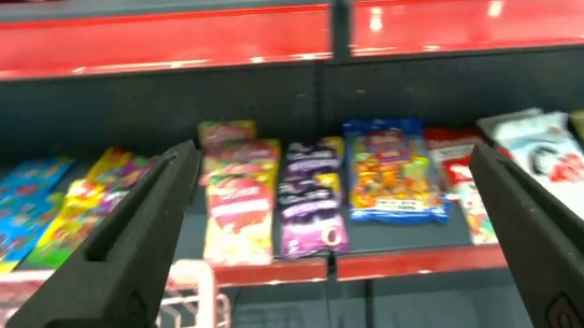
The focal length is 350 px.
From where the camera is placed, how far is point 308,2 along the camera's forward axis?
0.25m

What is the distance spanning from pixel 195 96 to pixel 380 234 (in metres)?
0.43

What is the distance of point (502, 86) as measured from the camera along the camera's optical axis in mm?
687

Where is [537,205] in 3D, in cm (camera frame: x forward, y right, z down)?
(8.8, 6.5, 1.1)

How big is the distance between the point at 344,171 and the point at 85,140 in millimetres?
555

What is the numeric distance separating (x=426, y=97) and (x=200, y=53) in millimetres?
554

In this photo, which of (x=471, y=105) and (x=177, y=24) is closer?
(x=177, y=24)

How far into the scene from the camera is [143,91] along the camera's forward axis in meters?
0.68

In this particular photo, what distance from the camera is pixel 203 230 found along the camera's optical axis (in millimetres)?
624

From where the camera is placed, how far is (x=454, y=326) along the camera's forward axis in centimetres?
86.6

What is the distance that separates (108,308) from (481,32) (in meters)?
0.29

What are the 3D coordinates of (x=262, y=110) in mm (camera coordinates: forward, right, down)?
(717, -57, -108)

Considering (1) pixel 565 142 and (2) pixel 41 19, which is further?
(1) pixel 565 142

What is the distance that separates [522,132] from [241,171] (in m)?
0.54

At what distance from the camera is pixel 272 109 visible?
2.345 ft

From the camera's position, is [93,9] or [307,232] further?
[307,232]

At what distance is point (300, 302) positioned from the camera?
3.052 ft

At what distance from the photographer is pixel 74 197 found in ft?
2.24

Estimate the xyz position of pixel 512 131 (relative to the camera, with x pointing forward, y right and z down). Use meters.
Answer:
(0.639, 0.420, -0.061)

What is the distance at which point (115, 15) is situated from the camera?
26.2cm

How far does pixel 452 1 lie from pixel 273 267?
0.45 metres
